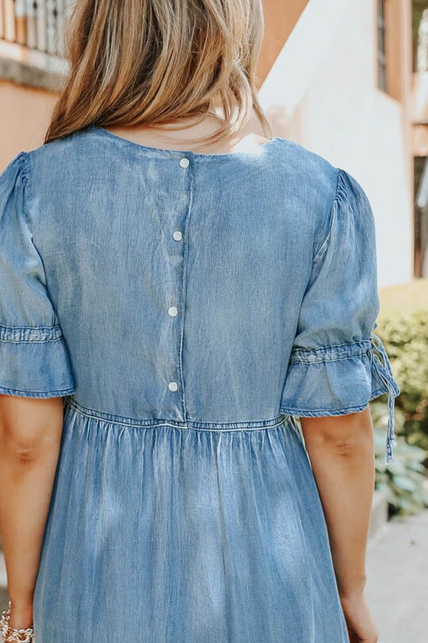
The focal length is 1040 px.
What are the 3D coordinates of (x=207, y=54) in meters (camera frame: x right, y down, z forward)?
(-0.01, -0.42, 1.65)

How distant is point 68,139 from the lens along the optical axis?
169 cm

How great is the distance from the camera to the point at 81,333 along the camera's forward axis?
1663 millimetres

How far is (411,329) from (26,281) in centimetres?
511

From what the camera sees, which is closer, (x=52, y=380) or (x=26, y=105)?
(x=52, y=380)

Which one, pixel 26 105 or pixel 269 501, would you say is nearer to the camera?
pixel 269 501

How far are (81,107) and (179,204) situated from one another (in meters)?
0.24

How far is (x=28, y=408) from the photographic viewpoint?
5.49ft

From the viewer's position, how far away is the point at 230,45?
1.65 metres

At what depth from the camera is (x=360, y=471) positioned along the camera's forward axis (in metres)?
1.75

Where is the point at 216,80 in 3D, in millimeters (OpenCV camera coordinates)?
(5, -383, 1679)

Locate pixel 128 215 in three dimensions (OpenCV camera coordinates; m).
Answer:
(-0.13, -0.16, 1.62)

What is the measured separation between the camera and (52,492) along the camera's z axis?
1.72 metres

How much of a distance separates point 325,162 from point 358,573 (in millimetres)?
712

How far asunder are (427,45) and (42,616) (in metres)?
17.8

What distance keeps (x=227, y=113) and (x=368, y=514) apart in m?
0.71

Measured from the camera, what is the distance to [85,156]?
1650 mm

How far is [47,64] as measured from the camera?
7.59 metres

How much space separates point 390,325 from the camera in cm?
651

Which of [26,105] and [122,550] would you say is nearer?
[122,550]

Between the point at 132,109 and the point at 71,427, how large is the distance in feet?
1.73
